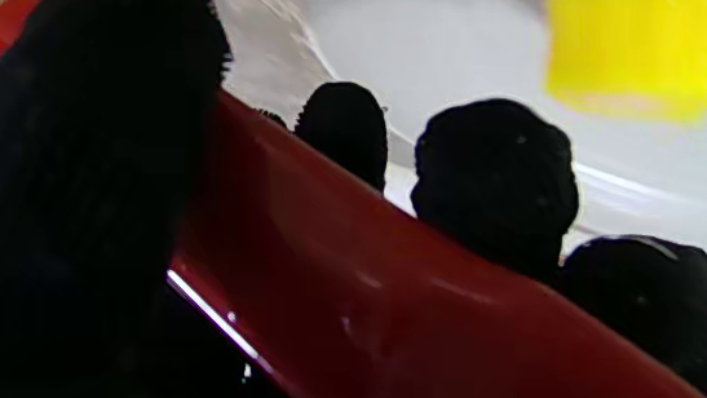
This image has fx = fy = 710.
What distance separates pixel (658, 8) from the camera? -> Approx. 0.167 m.
What's the distance from my viewpoint to pixel (477, 60)? -> Approx. 0.260 m.
For this image, determine the depth of pixel (314, 335). -> Approx. 0.088 m.
Find the depth of pixel (416, 58). -> Approx. 0.254 m.
What distance separates pixel (477, 60) from pixel (300, 220)? -> Approx. 0.184 m.
Pixel (314, 335) from pixel (658, 8), distance? -> Approx. 0.121 m.
